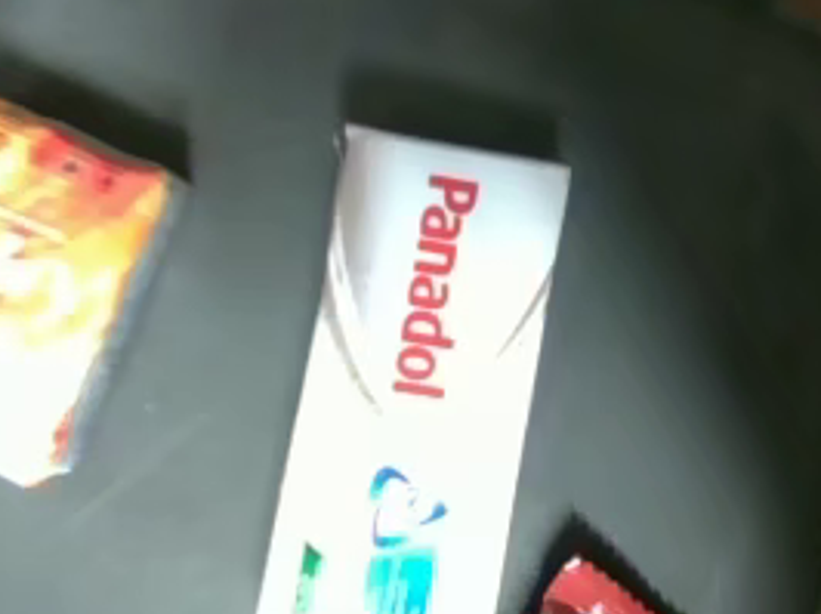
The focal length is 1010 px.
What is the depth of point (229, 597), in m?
0.23
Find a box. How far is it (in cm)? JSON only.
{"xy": [381, 581], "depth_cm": 22.3}
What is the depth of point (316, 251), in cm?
23.2
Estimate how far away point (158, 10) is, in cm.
23.0
